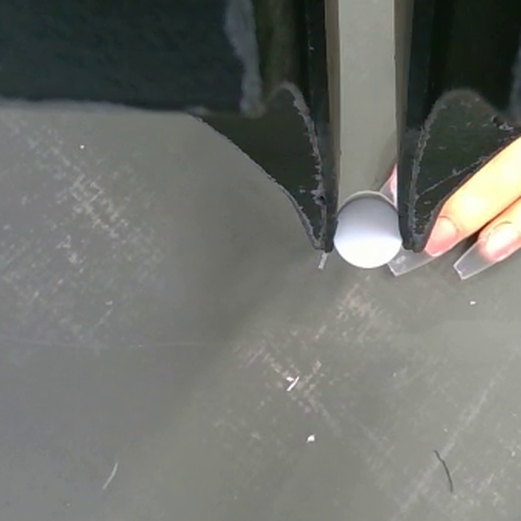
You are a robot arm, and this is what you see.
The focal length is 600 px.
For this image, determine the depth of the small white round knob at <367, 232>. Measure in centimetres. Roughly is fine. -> 13
